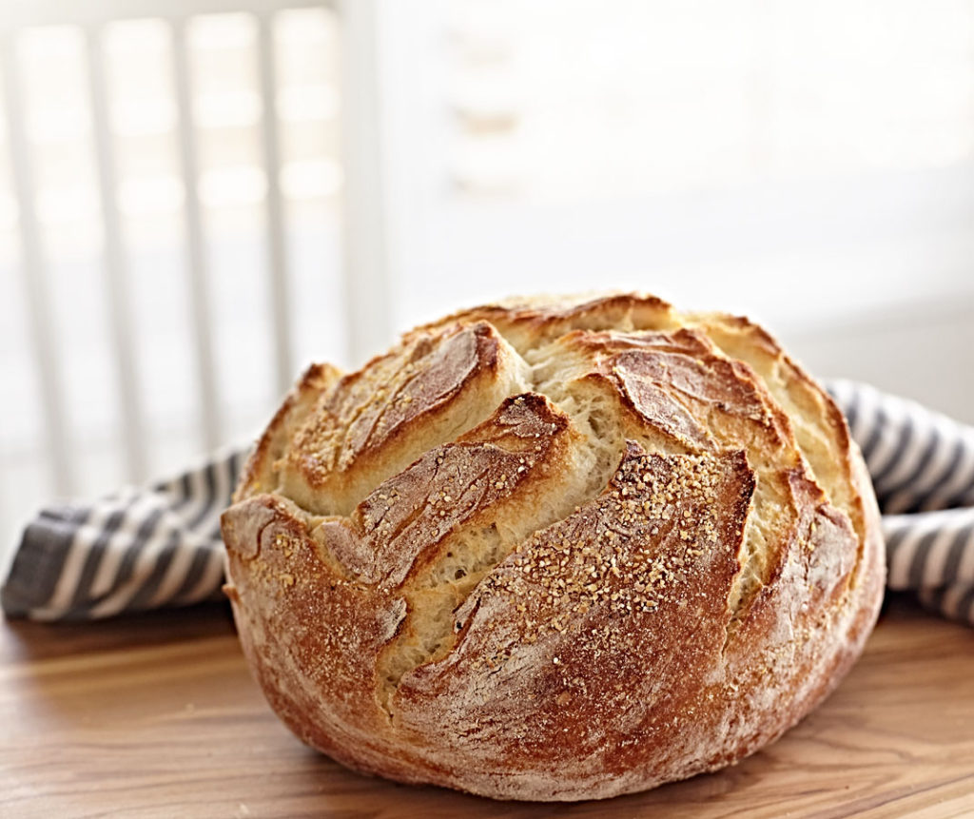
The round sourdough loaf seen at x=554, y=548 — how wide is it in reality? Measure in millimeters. 225 mm.
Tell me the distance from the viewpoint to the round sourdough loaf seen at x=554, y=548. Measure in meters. 0.635 m.
